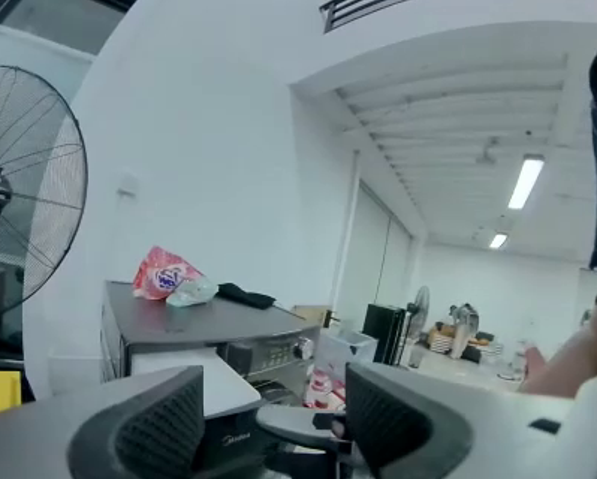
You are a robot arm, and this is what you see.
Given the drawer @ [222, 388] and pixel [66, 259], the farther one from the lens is pixel [66, 259].
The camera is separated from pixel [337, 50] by 1.36 m.
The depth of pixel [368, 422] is 0.07 m.
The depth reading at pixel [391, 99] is 1.91 m.
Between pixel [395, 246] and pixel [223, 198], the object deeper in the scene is pixel [395, 246].
